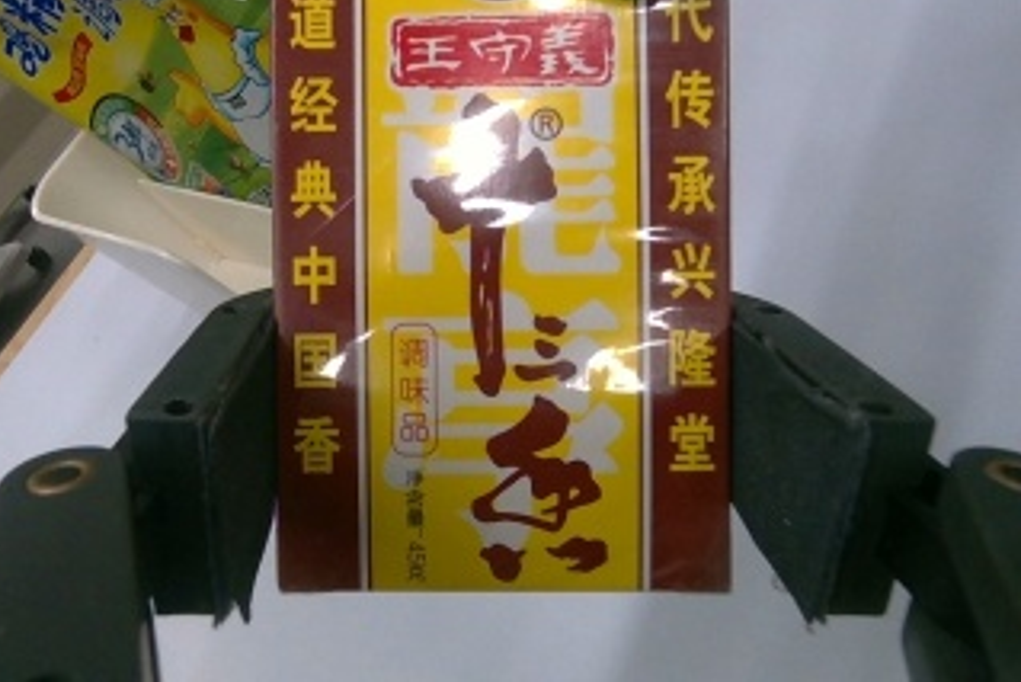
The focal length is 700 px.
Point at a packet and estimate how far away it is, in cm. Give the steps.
Position in the image: (500, 209)
Edges: (276, 252), (728, 252)
Span in pixels = 728 - 276 = 452 px
Real span: about 5.2 cm
Distance = focal length * real span / span in pixels = 700 * 5.2 / 452 = 8.1 cm
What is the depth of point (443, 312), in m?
0.08
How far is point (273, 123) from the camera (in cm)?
8.2
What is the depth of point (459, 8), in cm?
8.1
